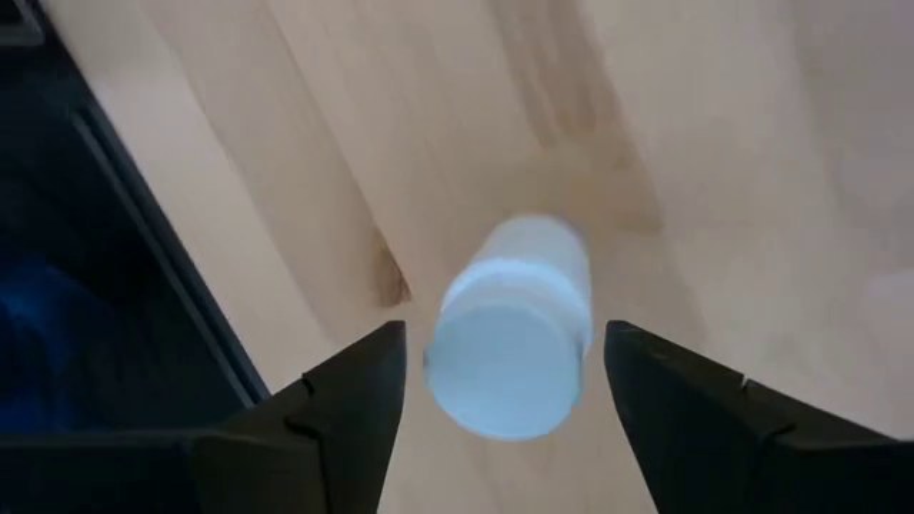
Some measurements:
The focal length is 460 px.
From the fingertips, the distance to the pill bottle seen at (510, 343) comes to 0.5 inches.
